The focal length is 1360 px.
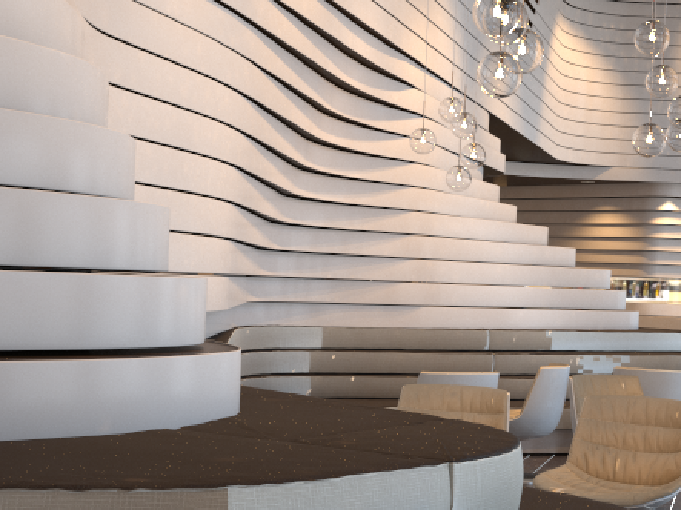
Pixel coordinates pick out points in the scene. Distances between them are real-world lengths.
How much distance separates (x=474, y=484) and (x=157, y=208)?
1189 mm

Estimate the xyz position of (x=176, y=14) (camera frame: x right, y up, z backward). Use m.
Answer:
(-0.70, 1.02, -5.97)

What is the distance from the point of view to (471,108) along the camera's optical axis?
12.0 m

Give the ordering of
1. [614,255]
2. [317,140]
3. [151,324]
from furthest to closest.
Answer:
1. [614,255]
2. [317,140]
3. [151,324]

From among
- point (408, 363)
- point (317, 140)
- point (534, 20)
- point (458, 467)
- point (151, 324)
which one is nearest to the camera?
point (458, 467)

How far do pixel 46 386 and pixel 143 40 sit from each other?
10.0ft

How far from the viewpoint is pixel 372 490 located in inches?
98.6

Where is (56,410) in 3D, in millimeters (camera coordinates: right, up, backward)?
(-584, -323, -2820)

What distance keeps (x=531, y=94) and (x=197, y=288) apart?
12.0 meters

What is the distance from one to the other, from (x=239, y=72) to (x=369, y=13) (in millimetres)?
2272

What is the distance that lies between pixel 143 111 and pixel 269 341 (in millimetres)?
4237

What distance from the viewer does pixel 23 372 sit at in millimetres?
2772

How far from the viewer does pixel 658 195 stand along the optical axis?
59.1 ft

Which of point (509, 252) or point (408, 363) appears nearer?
point (408, 363)

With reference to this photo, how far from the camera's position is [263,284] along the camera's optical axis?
31.2 feet

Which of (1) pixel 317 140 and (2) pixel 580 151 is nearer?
(1) pixel 317 140

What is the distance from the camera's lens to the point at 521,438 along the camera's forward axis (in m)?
8.65

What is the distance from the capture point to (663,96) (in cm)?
685

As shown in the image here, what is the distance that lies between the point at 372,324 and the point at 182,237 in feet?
14.2

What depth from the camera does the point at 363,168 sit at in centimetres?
982

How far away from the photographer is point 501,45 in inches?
202

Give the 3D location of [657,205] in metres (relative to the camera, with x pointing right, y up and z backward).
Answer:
(4.28, 0.68, -18.19)
